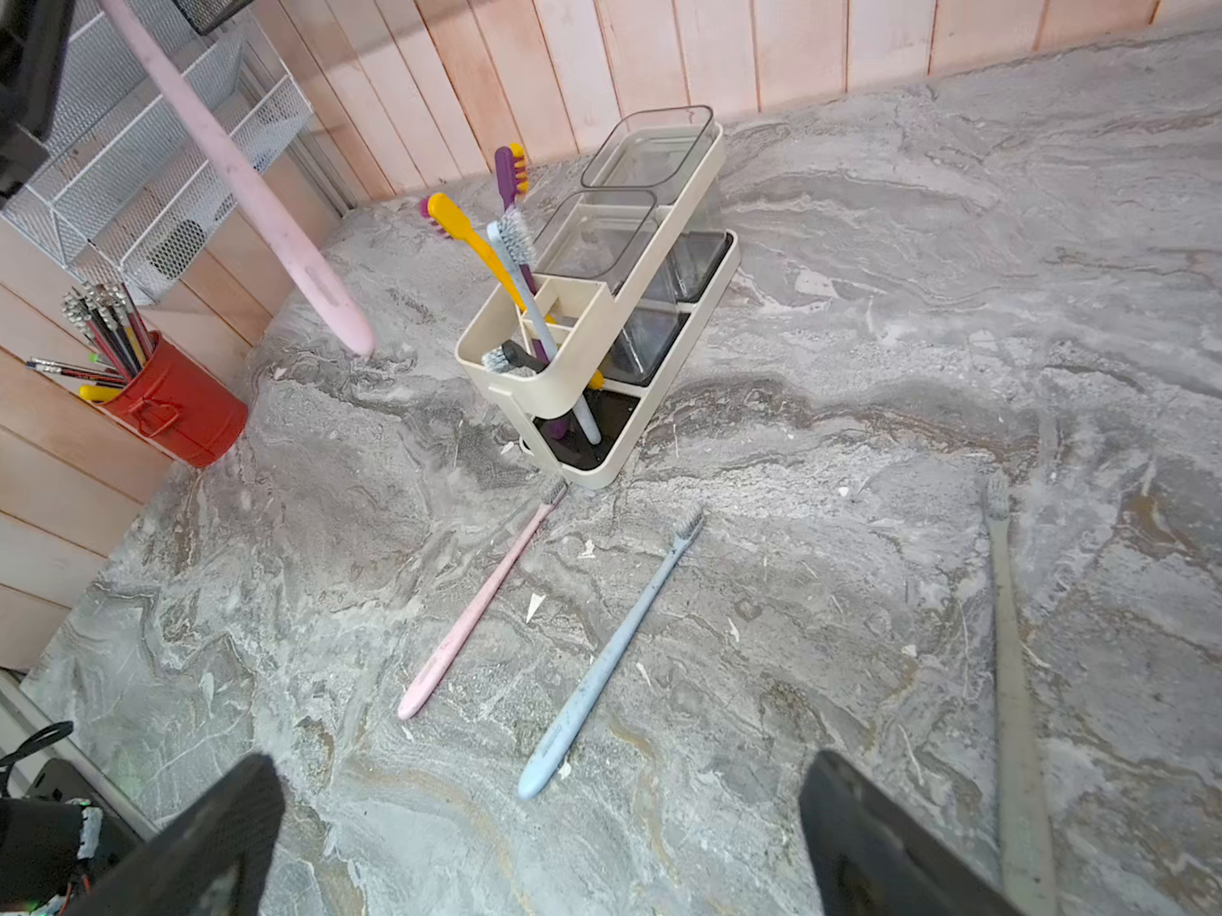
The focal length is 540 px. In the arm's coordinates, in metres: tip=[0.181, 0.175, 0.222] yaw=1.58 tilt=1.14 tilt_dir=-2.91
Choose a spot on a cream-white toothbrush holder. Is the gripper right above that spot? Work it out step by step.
Cream-white toothbrush holder: at (606, 336)
Going straight down, the gripper lands at: (743, 859)
Gap right in the picture ≈ -0.017 m
Gap up in the picture ≈ 0.242 m
Picture right, in the arm's axes = (cos(yaw), sin(yaw)) = (cos(1.58), sin(1.58)) = (-0.009, 1.000)
Picture up, in the arm's axes = (-sin(yaw), cos(yaw)) = (-1.000, -0.009)
Move = gap right · picture right + gap up · picture up = -0.017 · (-0.009, 1.000) + 0.242 · (-1.000, -0.009) = (-0.242, -0.019) m
Target = tip + move = (0.181, 0.175) + (-0.242, -0.019) = (-0.061, 0.156) m
Length of the move = √((-0.242)² + (-0.019)²) = 0.243 m
Lined up (within 0.02 m)? 0.243 ≥ 0.02, so no
